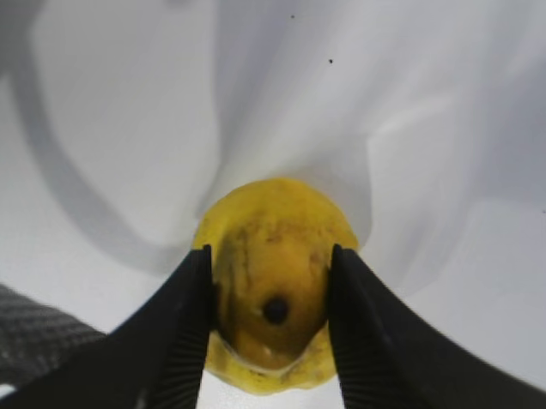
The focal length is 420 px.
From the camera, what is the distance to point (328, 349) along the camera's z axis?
12.8 cm

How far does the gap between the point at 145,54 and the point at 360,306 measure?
123 millimetres

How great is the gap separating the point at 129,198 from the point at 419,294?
0.129 metres

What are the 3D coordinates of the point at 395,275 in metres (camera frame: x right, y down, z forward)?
(0.051, 0.030, 0.179)

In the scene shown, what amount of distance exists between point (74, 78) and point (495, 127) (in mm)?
161

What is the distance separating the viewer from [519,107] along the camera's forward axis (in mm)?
156

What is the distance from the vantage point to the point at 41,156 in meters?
0.171

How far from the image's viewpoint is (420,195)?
167 mm

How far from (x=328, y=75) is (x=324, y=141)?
0.98 inches

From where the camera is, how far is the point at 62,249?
0.181 m

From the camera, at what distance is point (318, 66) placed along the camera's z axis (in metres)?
0.156

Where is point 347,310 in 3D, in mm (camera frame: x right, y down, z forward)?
(17, 25, 99)

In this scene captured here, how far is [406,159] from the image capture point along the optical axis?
16.3cm

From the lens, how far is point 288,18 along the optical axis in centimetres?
15.2

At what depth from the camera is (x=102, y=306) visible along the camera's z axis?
0.188 m

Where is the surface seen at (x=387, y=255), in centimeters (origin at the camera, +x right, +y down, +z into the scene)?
(4.8, 2.1, 17.6)

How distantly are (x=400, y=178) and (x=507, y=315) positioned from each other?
0.264ft

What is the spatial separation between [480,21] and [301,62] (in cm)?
6.5
